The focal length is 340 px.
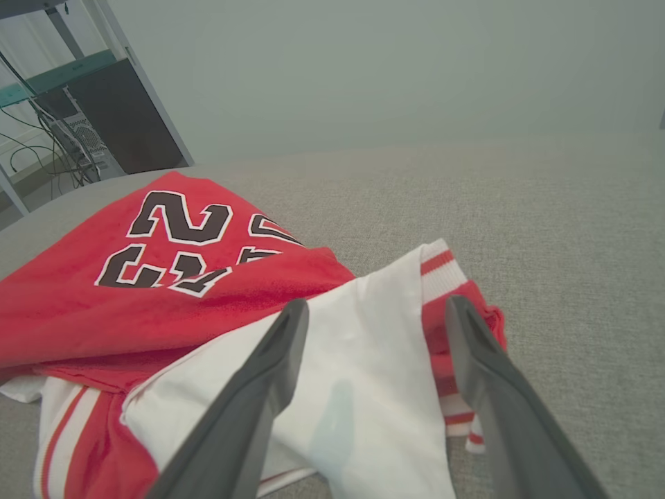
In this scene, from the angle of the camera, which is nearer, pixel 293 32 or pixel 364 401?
pixel 364 401

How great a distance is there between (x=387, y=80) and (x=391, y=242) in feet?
1.434

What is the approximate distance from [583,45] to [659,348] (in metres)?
0.496

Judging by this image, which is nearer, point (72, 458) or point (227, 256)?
point (72, 458)

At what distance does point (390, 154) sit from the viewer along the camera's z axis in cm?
33.5

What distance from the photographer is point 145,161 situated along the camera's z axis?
119.6 centimetres

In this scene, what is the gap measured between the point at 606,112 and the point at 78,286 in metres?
0.666

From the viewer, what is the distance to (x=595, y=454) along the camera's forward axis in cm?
10.8

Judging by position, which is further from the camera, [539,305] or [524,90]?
[524,90]

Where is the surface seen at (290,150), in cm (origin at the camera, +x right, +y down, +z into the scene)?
(-8.4, -20.2, 70.9)

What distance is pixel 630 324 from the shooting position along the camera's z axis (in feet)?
0.444

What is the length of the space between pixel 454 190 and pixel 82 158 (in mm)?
1219

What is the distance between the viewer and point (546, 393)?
0.413ft

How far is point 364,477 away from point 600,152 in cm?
28.6

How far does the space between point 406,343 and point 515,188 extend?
0.584 ft

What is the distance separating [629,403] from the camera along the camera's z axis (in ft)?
0.377

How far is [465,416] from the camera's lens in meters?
0.122

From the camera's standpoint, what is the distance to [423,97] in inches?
21.77

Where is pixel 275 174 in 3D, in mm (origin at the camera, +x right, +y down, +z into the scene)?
(-58, -76, 359)

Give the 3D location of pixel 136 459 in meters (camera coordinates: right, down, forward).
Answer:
(-0.078, 0.084, 0.143)

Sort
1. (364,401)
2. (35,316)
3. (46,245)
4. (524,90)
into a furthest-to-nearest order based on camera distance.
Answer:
(524,90) > (46,245) > (35,316) > (364,401)

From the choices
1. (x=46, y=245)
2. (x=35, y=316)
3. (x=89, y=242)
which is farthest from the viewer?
(x=46, y=245)

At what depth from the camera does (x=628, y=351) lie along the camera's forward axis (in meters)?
0.127
